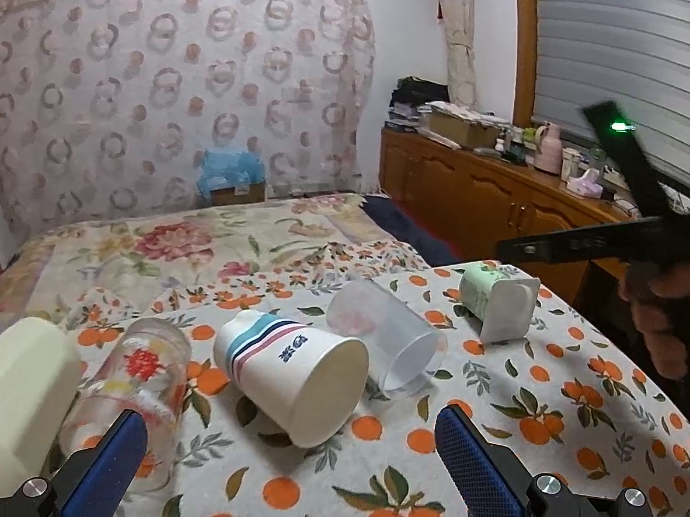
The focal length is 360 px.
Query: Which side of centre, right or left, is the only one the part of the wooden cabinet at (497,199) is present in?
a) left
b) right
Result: b
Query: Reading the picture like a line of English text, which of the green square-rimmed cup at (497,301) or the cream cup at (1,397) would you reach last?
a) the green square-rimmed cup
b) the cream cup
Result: a
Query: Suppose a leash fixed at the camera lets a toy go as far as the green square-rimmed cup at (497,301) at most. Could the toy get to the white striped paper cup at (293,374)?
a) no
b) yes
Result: b
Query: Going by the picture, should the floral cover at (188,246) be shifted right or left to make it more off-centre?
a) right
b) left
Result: b
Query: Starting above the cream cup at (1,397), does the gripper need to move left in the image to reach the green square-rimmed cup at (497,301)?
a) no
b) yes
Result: a
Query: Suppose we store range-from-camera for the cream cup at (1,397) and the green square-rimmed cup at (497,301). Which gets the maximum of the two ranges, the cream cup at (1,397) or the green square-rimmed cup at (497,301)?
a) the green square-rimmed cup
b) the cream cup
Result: a
